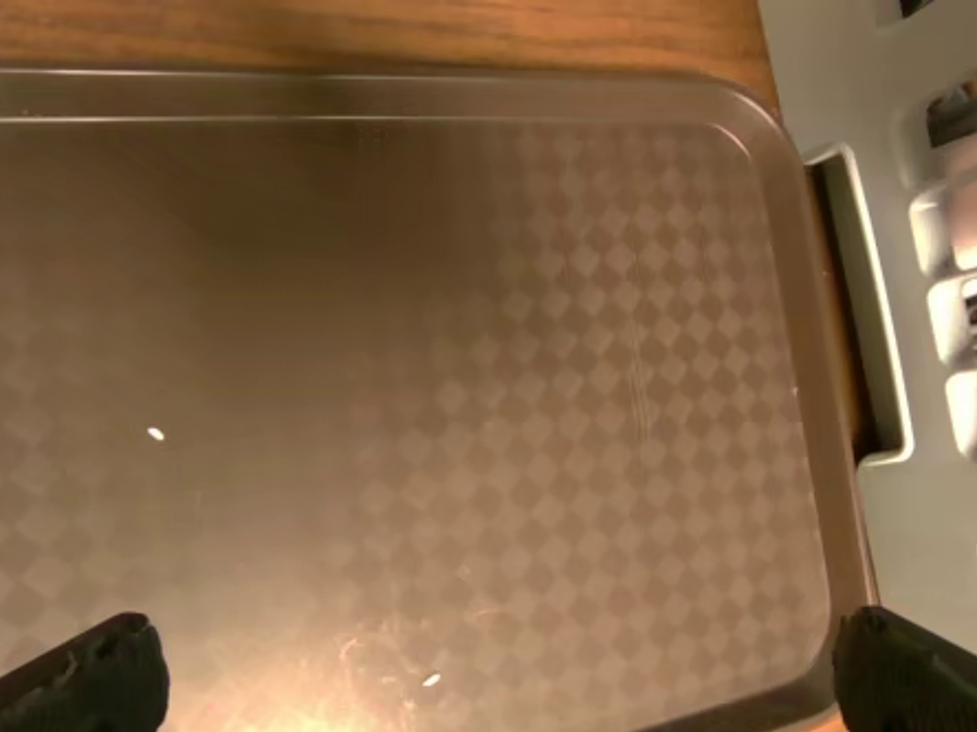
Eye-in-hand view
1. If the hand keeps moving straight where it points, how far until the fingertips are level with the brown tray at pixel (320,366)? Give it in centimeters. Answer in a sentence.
Along where the gripper points, the separation between its tips and the brown tray at pixel (320,366) is 18.3 cm.
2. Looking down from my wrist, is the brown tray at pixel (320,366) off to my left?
Yes.
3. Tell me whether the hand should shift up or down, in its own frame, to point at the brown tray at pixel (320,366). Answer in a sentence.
To aim directly at the brown tray at pixel (320,366), the end effector must shift, in its own frame, down.
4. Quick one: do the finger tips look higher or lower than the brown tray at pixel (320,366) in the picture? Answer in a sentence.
In the picture, the finger tips appear lower than the brown tray at pixel (320,366).
